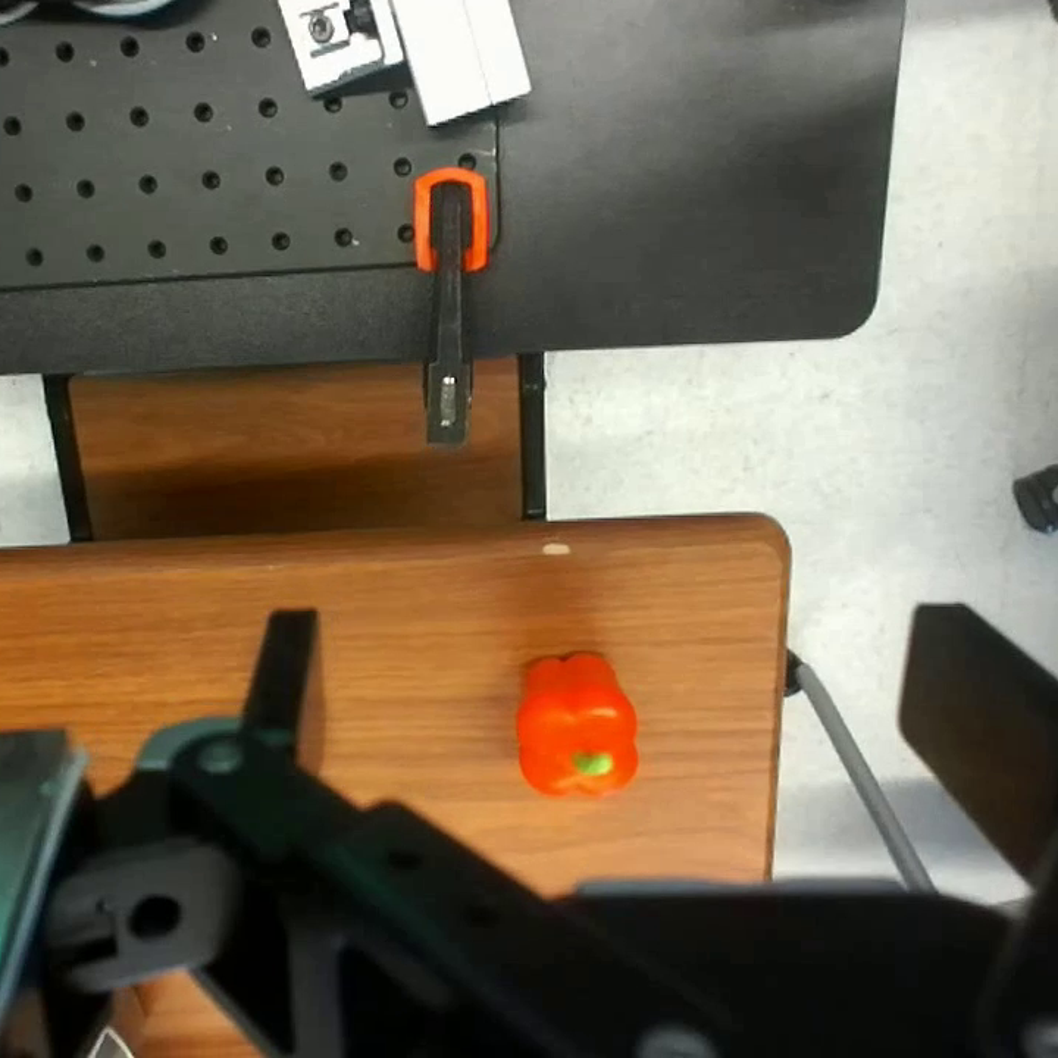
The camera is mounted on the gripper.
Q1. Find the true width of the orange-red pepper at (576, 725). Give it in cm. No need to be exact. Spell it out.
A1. Five centimetres

